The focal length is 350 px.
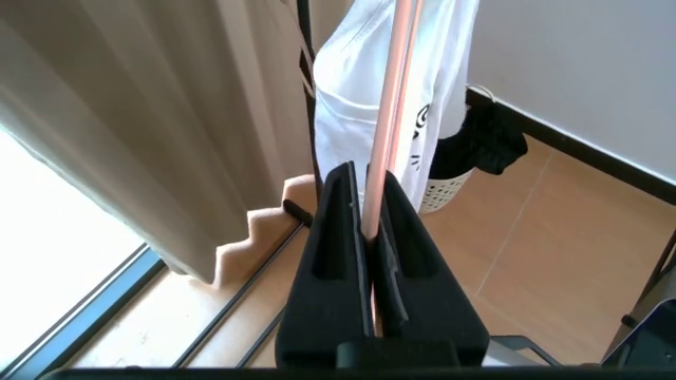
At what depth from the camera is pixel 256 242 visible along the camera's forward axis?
1312mm

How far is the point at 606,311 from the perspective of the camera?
1.18m

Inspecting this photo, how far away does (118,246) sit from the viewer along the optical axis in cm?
117.8

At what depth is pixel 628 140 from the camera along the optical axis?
136.8 centimetres

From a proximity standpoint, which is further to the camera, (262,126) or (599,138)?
(599,138)

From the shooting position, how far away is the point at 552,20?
4.078ft

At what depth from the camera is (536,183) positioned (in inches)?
57.65

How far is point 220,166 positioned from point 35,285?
65.4 centimetres

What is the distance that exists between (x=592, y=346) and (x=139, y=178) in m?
1.43

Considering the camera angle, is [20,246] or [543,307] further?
[543,307]

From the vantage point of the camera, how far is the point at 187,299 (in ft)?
3.95

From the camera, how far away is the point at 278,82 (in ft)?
3.15

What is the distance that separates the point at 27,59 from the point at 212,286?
909mm

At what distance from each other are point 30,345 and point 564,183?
6.688ft

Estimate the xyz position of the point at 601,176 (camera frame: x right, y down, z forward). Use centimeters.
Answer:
(113.2, -5.3, 147.2)

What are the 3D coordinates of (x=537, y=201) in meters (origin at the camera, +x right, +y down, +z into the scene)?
(0.822, 0.048, 1.416)

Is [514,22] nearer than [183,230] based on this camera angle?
No

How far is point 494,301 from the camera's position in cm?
120.8

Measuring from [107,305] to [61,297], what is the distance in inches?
5.27

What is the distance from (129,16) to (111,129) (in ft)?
0.71

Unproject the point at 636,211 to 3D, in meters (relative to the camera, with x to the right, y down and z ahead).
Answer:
(1.192, 0.090, 1.370)
